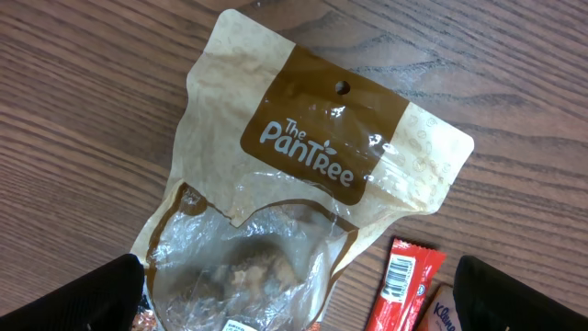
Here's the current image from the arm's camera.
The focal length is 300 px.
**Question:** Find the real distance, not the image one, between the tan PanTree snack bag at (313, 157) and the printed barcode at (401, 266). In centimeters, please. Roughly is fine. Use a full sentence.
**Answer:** The tan PanTree snack bag at (313, 157) and the printed barcode at (401, 266) are 10cm apart.

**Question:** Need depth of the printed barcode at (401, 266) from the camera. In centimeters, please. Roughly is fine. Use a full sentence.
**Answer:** Seen from the camera, the printed barcode at (401, 266) lies at a depth of 19cm.

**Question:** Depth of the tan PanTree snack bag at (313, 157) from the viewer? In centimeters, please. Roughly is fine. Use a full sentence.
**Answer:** The tan PanTree snack bag at (313, 157) has a depth from the camera of 15cm.

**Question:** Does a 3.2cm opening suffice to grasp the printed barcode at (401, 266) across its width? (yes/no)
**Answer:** yes

